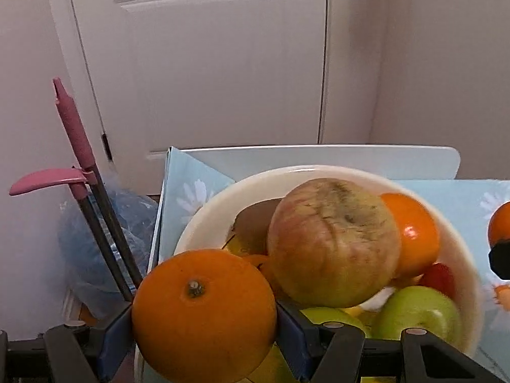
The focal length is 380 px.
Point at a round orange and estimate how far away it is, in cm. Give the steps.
Pixel: (204, 318)
Opposite edges: (133, 331), (276, 308)
Apparent size = sqrt((276 - 133)^2 + (331 - 308)^2) = 145 px
True size ≈ 5.1 cm
Depth = focal length * true size / apparent size = 380 * 5.1 / 145 = 13.4 cm
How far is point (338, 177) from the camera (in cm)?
28.3
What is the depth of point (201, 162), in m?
0.30
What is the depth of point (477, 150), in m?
0.62
